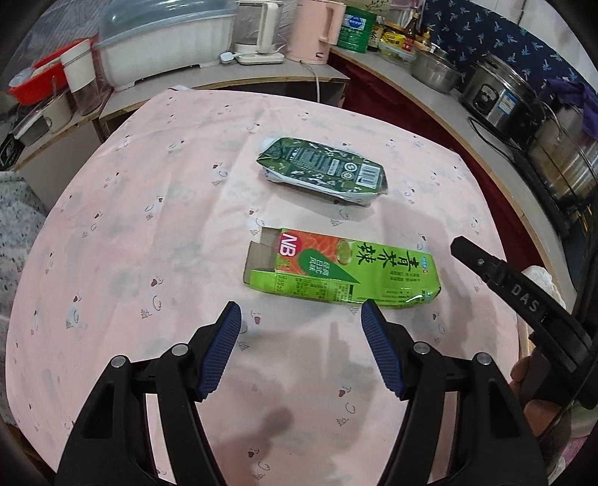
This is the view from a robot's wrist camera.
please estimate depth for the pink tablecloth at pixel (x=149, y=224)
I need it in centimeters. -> 19.7
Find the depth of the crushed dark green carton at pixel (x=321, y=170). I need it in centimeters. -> 21.3
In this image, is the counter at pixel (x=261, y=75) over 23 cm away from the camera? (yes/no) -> Yes
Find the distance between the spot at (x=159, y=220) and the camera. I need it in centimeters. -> 20.0
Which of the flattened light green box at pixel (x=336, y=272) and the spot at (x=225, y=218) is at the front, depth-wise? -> flattened light green box at pixel (x=336, y=272)
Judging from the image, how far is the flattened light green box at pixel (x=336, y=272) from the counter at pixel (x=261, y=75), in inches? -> 21.7
